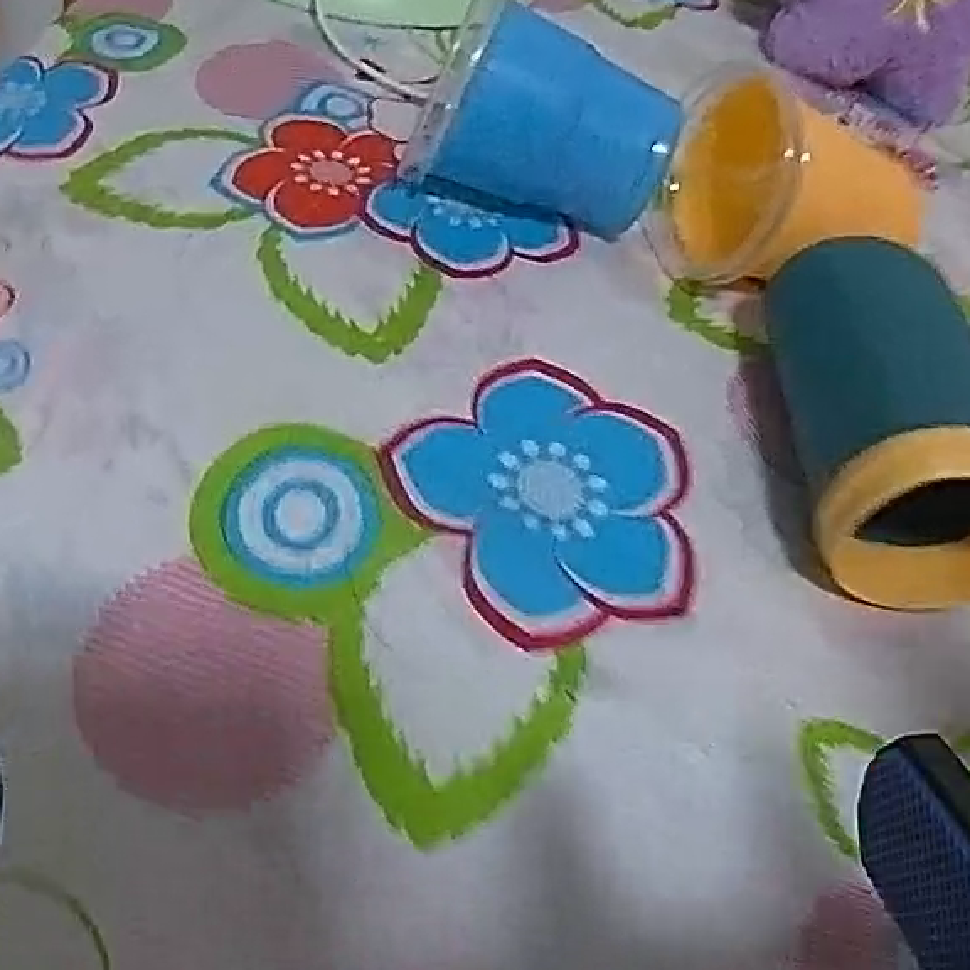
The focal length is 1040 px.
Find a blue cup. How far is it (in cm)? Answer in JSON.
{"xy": [539, 123], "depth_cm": 32.1}
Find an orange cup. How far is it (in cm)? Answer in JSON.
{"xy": [763, 177], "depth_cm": 32.4}
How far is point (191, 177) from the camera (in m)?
0.339
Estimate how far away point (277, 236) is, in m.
0.324
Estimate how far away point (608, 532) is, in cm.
26.5
